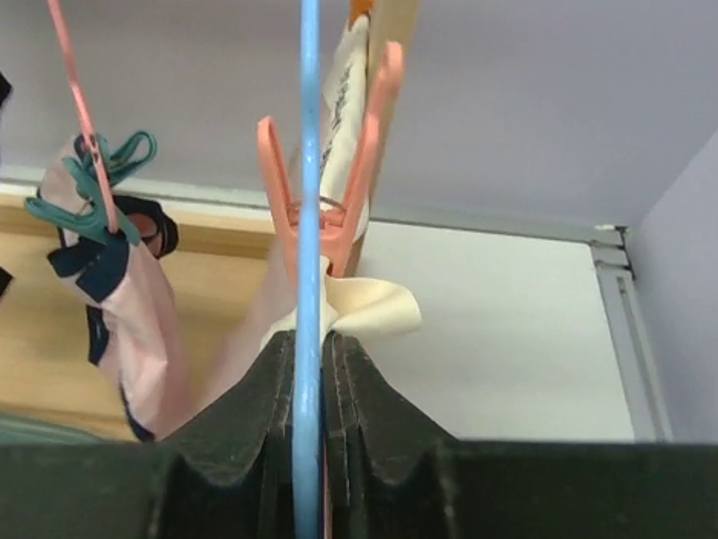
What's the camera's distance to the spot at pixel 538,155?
The depth of the spot at pixel 538,155 is 660 mm.

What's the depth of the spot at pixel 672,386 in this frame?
The camera is separated from the spot at pixel 672,386 by 651 mm.

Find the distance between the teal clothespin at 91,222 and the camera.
In this image, the depth of the teal clothespin at 91,222 is roughly 336 mm.

